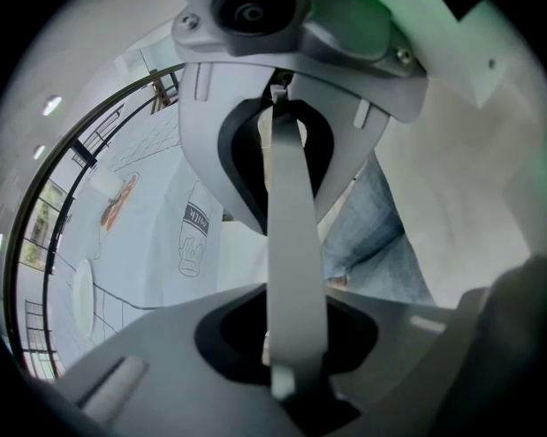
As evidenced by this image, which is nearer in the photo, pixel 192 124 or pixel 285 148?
pixel 192 124

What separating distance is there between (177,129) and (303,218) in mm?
420

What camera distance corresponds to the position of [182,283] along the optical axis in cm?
18.4

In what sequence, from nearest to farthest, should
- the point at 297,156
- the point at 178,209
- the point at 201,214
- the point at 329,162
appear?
1. the point at 329,162
2. the point at 297,156
3. the point at 178,209
4. the point at 201,214

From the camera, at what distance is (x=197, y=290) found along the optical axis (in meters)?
0.22

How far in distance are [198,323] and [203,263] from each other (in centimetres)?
25.1

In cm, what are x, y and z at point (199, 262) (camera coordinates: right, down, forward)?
(-15.0, 8.9, 24.4)

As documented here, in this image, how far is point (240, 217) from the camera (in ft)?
0.29

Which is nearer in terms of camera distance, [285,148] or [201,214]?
[285,148]

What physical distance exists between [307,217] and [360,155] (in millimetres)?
41

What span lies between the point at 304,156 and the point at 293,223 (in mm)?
47

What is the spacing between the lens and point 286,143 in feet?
0.30

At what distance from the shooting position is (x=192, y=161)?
59 millimetres

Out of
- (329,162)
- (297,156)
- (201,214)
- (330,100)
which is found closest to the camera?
(330,100)

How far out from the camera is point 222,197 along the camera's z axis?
2.97 inches

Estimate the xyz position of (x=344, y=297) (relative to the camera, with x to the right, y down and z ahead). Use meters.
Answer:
(0.045, 0.051, 0.072)

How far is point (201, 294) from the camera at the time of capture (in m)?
0.23

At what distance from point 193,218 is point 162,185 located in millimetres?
85

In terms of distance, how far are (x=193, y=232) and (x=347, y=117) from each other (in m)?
0.28

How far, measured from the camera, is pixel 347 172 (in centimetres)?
6.1

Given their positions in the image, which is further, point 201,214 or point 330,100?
point 201,214

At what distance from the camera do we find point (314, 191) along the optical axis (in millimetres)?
74

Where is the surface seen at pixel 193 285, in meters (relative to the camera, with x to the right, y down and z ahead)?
(-0.148, 0.122, 0.210)
